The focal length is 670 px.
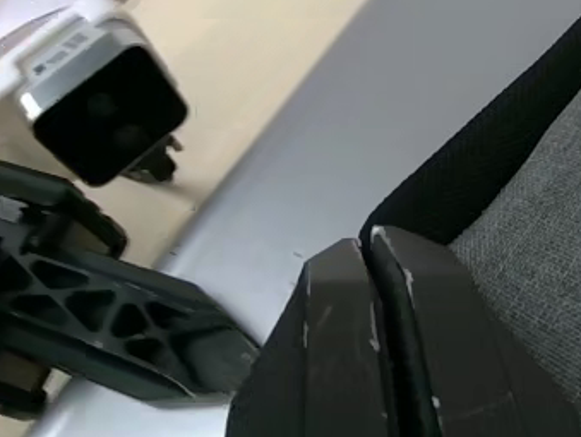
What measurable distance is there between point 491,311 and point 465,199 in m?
0.040

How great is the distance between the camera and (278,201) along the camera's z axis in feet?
0.528

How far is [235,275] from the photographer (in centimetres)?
15.7

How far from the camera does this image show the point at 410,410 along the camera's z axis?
0.063 metres

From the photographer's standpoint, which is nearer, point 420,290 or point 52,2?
point 420,290

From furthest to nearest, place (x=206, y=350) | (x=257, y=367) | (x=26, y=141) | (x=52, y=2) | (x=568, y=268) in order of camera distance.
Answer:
(x=52, y=2) > (x=26, y=141) > (x=206, y=350) > (x=568, y=268) > (x=257, y=367)

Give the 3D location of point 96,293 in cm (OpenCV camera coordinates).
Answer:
(-4.3, 1.7, 15.5)

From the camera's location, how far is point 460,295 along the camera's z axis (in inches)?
2.86

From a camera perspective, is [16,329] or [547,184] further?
[16,329]

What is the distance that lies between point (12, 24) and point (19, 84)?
0.258 m

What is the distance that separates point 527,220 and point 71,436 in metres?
0.111

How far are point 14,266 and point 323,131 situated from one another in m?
0.080

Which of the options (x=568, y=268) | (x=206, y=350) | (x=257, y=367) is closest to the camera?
(x=257, y=367)

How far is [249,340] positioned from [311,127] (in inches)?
2.17

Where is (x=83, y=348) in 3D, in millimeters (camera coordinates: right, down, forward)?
(-45, 29, 151)

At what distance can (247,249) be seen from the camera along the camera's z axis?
159 mm

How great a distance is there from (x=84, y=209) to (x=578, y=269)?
127mm

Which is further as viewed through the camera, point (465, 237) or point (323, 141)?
point (323, 141)

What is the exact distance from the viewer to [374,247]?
0.085m

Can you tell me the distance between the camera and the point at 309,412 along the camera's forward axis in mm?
60

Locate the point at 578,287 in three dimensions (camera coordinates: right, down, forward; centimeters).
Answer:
(4.0, 0.9, 9.3)

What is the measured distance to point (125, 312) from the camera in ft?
0.492

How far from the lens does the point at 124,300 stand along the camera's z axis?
15.0 centimetres
